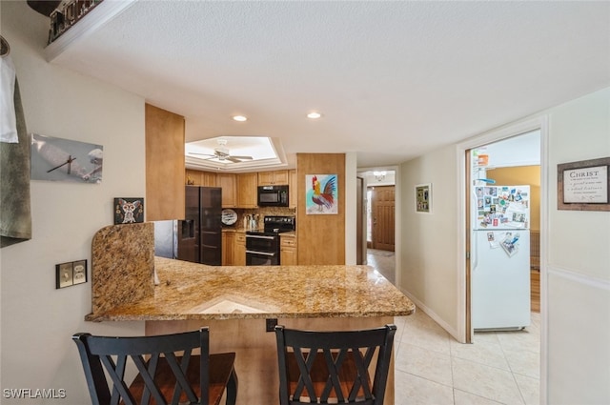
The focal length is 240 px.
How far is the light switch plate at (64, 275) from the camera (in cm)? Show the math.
Edge pixels: (64, 262), (64, 287)
Real size ~ 11.3 cm
Size in the image = 287 - 262 = 25 px
Depth = focal length * real size / size in the image = 240 * 11.3 / 25 = 108.5 cm
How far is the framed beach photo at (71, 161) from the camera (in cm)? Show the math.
Edge pixels: (30, 155), (103, 160)
Real size ~ 32.9 cm
Size in the image = sqrt((103 - 30)**2 + (160 - 155)**2) = 73 px
Depth = focal length * real size / size in the image = 240 * 32.9 / 73 = 108.2 cm
